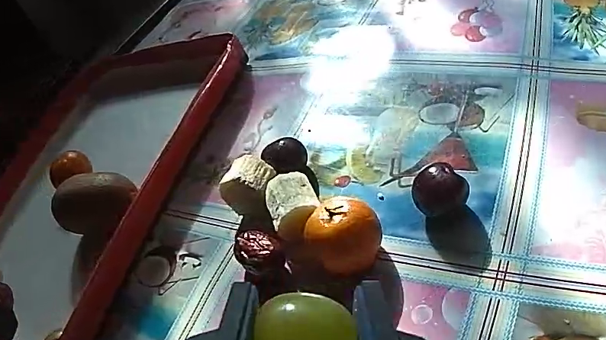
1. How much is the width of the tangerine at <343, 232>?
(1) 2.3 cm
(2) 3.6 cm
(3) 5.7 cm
(2) 3.6 cm
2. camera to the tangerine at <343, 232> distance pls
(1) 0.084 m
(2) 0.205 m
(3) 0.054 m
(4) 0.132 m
(2) 0.205 m
